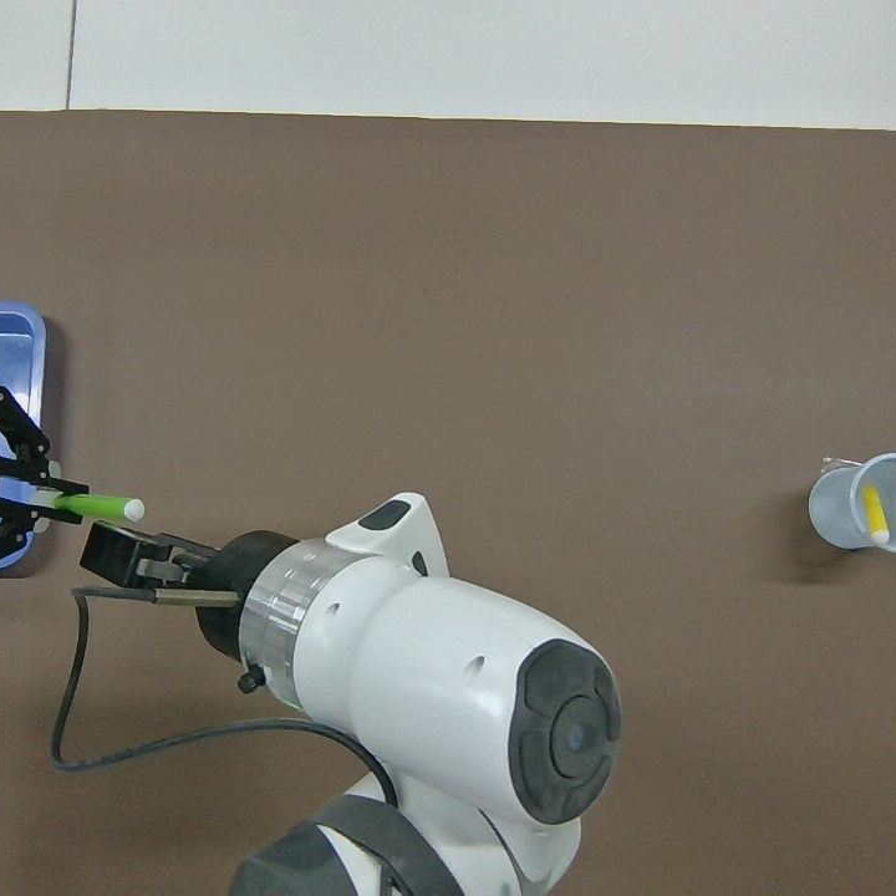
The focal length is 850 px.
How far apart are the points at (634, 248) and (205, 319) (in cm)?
46.5
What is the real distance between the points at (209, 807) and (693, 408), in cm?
63.0
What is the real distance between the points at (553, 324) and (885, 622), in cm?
45.1
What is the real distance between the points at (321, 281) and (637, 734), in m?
0.567
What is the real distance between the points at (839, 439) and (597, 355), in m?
0.266
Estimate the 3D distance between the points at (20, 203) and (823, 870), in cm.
106.3
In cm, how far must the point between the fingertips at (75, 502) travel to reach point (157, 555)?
21.9
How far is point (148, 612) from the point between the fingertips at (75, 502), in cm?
23.2
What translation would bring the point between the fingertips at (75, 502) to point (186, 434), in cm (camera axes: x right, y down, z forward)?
2.2, -5.5, 22.7
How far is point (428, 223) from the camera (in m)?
0.925
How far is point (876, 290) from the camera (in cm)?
91.7
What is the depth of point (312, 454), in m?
0.880
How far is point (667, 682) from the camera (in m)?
0.853
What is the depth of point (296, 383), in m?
0.893
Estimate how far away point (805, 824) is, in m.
0.830
